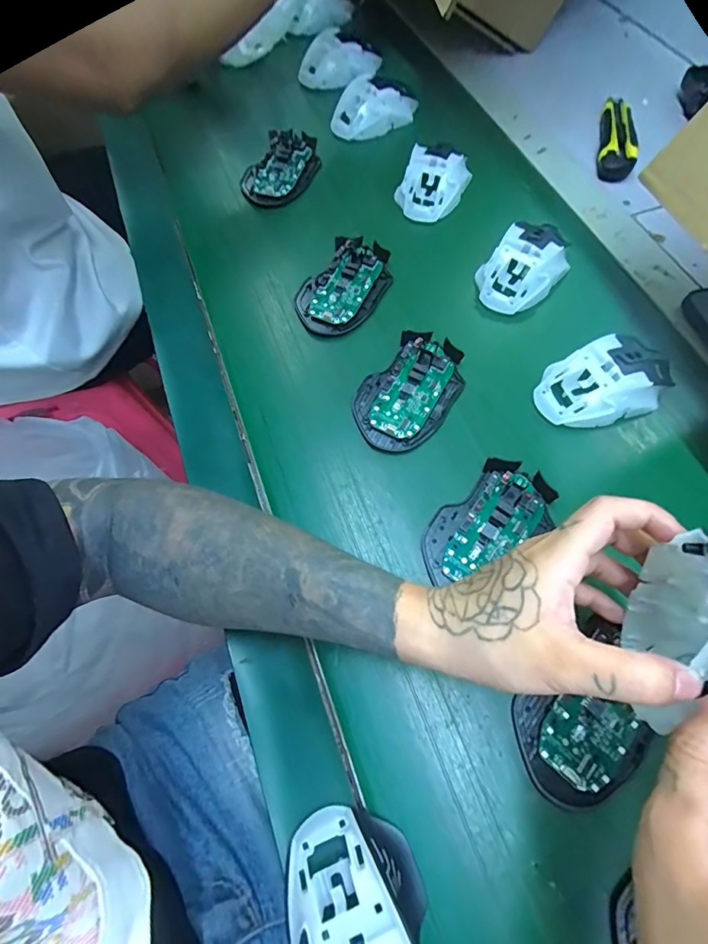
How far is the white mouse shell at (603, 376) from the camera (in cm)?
36.4
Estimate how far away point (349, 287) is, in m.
0.413
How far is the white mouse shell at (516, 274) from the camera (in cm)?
41.5
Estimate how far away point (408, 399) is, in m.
0.366
